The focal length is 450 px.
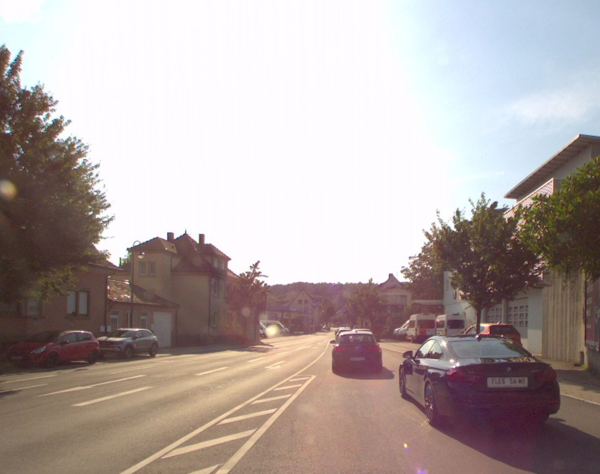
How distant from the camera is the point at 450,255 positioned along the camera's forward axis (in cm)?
1800

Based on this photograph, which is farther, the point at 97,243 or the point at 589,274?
the point at 97,243

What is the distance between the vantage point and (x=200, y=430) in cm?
654

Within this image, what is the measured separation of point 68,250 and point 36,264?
1416 mm

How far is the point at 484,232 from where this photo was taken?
1738cm

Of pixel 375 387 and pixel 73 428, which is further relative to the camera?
pixel 375 387

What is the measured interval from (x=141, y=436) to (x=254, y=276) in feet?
125

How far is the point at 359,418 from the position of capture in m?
7.12

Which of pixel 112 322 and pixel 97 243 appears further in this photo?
pixel 112 322

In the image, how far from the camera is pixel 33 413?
8.56 meters

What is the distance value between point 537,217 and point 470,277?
6461 mm

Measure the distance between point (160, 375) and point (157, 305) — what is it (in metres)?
18.2

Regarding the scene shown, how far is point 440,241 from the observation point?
19112 mm

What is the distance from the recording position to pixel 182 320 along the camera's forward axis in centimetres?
4161

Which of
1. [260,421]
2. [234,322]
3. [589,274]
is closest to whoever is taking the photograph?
[260,421]

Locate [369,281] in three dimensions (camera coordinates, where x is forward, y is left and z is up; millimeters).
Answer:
(54841, -8651, -5413)

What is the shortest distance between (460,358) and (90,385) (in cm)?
1100

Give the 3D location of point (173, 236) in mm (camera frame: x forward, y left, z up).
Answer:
(48764, 12706, -242)

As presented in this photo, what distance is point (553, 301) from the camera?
19739mm

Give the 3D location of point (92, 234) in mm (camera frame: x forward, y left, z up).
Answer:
(19345, 8141, -49)

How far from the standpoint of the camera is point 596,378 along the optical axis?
11.4 m

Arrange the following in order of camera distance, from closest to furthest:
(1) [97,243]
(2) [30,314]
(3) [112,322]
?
(1) [97,243] < (2) [30,314] < (3) [112,322]

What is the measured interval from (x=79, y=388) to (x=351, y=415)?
845 cm
